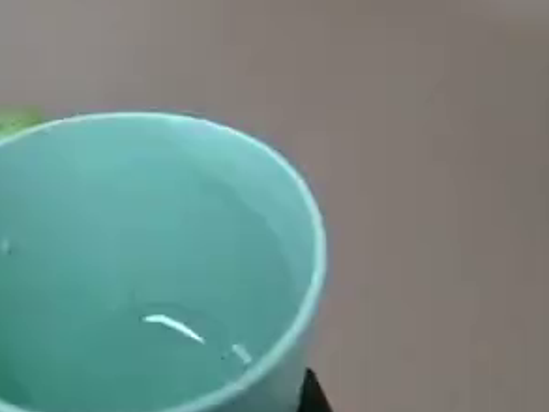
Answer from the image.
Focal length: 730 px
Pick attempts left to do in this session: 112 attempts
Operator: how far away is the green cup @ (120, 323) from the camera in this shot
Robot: 168 mm
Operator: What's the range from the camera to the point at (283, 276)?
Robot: 141 mm
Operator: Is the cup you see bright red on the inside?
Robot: No, it's teal.
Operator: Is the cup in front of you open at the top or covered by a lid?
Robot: The cup is open at the top, with no lid on it.
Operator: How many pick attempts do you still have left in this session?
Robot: I have 112 attempts left in this session.
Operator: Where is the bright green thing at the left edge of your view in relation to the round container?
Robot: It is next to the container, peeking out from behind its rim.
